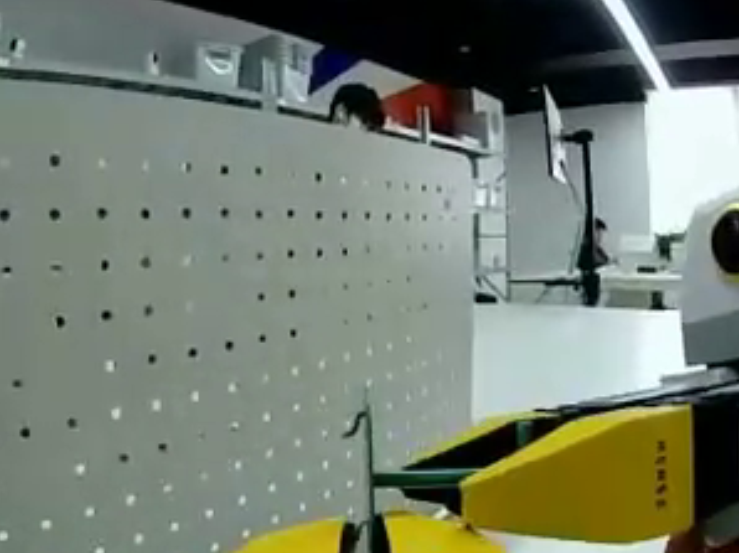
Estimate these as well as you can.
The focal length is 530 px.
<question>When you look at this picture and think about how far things are from the camera, which would you say is nearer, the spot at pixel <1, 276> or the spot at pixel <80, 68>?</question>
<answer>spot at pixel <1, 276></answer>
<question>Could you estimate how far the spot at pixel <559, 375> is from the camera in mm? Roughly is fine. Just the number.</question>
<answer>1030</answer>
<question>What is the direct line distance between the spot at pixel <611, 40> and the spot at pixel <73, 417> in mm? Roughly is fine. Just the number.</question>
<answer>5115</answer>
<question>I need to know: is the spot at pixel <73, 417> nearer the camera than the spot at pixel <708, 80> is? (yes/no)</question>
<answer>yes</answer>
<question>At what distance from the camera does the spot at pixel <140, 236> appear in mm? Roughly is fine. Just the number.</question>
<answer>254</answer>
<question>Range to the spot at pixel <611, 40> in mm? Roughly is fine. Just the number.</question>
<answer>4144</answer>
